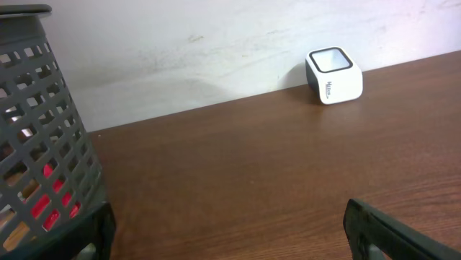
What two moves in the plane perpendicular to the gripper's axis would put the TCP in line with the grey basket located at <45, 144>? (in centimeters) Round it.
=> You'd move 21 cm to the left and 6 cm down.
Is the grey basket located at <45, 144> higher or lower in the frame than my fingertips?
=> The grey basket located at <45, 144> is higher in the frame.
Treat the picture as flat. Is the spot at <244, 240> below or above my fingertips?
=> In the picture, the spot at <244, 240> is below the fingertips.
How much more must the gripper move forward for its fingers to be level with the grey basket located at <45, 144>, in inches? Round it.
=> 6 in forward.
